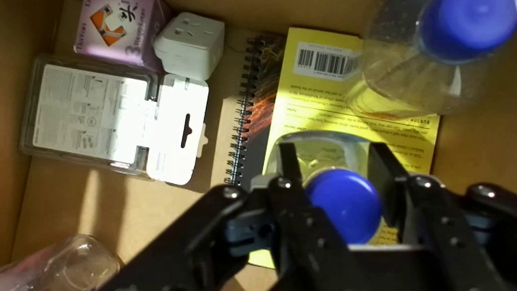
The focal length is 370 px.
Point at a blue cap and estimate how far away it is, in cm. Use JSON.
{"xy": [344, 206], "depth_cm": 14.0}
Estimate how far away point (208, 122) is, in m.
0.351
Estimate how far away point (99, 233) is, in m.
0.362
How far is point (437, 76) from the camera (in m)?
0.165
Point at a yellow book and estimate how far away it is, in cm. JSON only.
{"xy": [312, 104], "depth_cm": 31.1}
